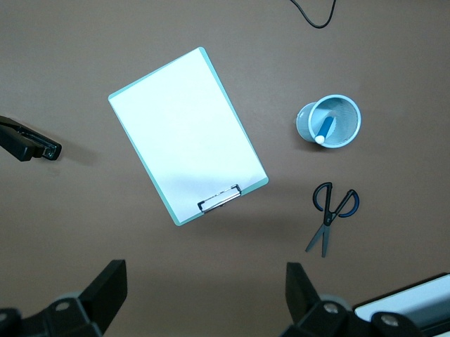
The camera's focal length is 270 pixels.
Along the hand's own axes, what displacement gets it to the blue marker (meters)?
Roughly 0.189 m to the right, 0.098 m up and 0.328 m forward.
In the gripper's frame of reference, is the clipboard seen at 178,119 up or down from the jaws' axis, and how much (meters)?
For the arm to point straight at the clipboard seen at 178,119, its up/down shift in the gripper frame is 0.117 m up.
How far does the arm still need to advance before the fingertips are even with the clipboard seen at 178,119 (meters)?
Still 0.413 m.
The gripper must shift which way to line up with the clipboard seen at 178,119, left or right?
From what I can see, left.
